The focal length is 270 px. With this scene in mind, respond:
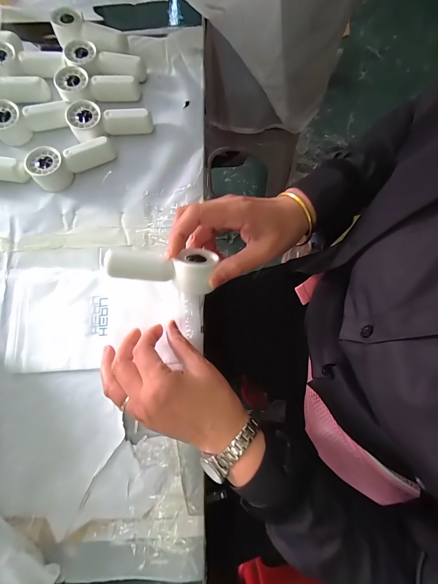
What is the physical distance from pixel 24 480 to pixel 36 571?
0.268 feet

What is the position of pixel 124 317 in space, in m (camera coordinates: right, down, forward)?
(-0.117, 0.031, 0.340)

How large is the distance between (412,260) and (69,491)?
39.7 cm

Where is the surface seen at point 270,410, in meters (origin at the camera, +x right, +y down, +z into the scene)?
(0.057, 0.129, 0.299)

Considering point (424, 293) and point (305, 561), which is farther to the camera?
point (305, 561)

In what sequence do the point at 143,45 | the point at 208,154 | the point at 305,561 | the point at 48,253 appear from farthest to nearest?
the point at 208,154 > the point at 143,45 > the point at 48,253 > the point at 305,561

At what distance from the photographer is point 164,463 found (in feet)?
1.00

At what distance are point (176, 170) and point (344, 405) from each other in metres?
0.37

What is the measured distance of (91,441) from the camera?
1.015ft

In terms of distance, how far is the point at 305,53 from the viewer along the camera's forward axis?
508mm

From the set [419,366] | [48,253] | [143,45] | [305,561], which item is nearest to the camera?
[419,366]

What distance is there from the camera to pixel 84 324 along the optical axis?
1.106ft

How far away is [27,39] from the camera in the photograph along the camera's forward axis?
0.44 metres

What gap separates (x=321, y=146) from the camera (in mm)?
1227

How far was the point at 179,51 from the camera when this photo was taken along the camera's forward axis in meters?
0.43

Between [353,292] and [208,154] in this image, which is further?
[208,154]

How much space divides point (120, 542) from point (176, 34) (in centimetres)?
69.3

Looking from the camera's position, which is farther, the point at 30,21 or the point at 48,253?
the point at 30,21

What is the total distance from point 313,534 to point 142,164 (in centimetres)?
45.6

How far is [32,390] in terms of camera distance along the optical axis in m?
0.32

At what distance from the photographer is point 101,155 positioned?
1.225 feet

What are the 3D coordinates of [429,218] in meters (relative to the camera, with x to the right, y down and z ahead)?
(0.141, -0.049, 0.183)

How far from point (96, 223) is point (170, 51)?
0.996 feet
